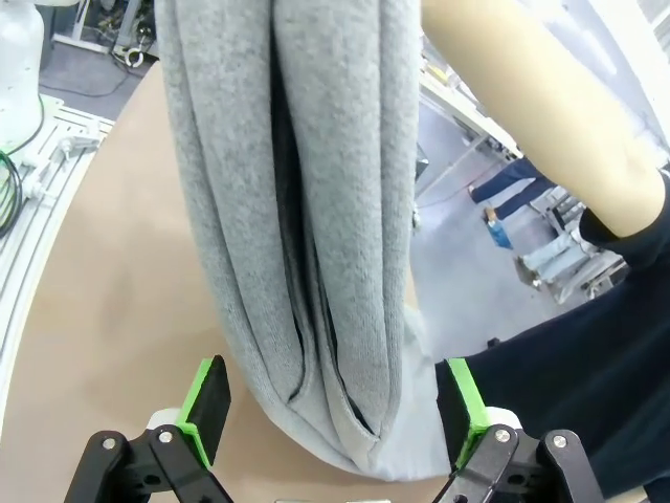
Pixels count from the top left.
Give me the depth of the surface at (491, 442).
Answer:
Roughly 83 millimeters.
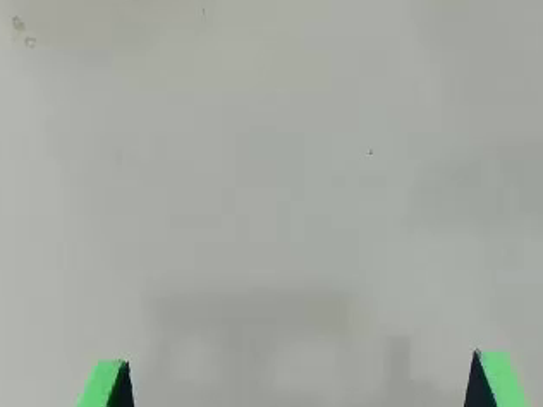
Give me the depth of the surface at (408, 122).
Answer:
Roughly 242 millimeters.
